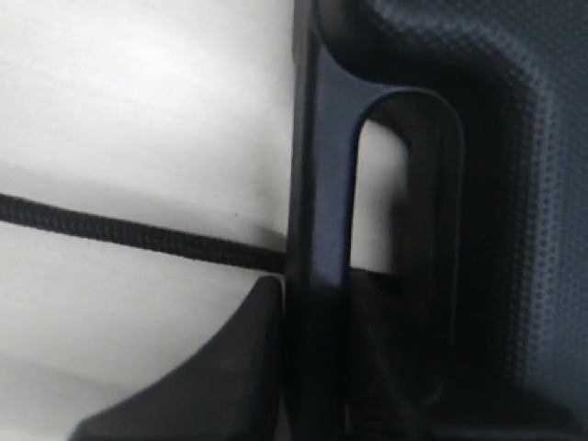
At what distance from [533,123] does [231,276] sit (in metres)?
0.093

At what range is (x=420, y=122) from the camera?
0.127 meters

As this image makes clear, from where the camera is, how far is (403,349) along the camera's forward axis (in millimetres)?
79

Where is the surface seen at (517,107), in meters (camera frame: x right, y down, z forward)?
(0.050, -0.021, 0.102)

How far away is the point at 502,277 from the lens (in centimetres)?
10.5

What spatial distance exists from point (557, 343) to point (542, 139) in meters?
0.046

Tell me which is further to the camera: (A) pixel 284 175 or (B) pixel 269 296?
(A) pixel 284 175

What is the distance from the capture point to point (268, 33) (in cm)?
14.1

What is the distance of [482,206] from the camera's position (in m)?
0.109

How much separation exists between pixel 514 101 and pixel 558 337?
54 mm

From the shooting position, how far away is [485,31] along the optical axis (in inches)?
3.87

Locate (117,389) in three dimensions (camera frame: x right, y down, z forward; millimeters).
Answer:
(-53, 57, 138)

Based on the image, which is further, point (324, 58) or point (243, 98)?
point (243, 98)

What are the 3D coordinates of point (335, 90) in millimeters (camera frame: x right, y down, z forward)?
(10, -27, 108)

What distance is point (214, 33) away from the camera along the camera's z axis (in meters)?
0.138

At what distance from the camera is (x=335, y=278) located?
0.354 feet

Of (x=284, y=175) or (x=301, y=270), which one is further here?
(x=284, y=175)

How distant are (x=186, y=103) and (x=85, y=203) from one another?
42mm

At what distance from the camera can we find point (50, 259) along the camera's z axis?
0.433 feet

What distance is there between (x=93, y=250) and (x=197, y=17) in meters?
0.076

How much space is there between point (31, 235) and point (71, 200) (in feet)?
0.047
